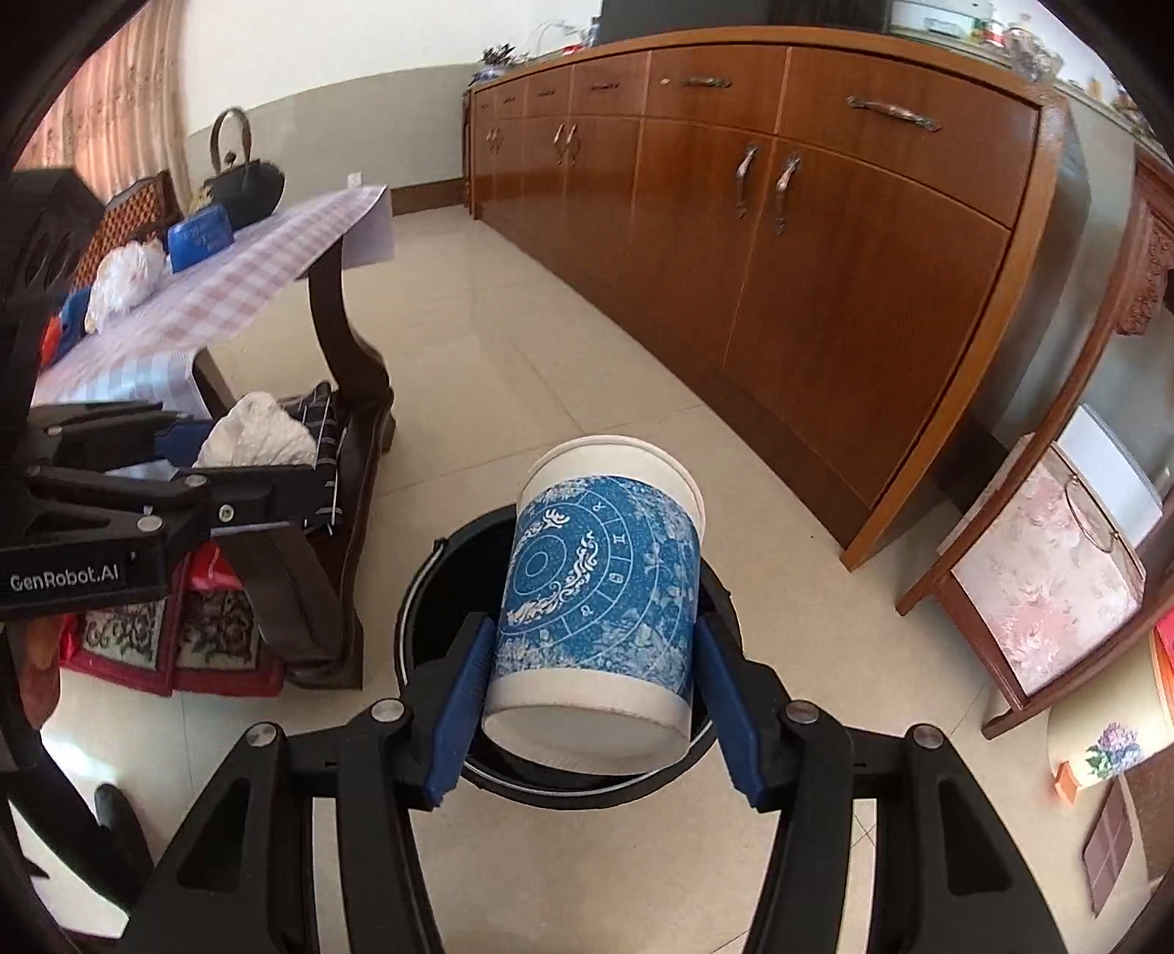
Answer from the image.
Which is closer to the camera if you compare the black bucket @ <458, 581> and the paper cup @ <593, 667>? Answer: Of the black bucket @ <458, 581> and the paper cup @ <593, 667>, the lower depth value goes to the paper cup.
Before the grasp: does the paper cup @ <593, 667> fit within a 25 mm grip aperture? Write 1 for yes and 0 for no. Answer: 0
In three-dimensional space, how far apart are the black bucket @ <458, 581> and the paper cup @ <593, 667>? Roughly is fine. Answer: The paper cup @ <593, 667> lies at a distance from the black bucket @ <458, 581> of about 282 mm.
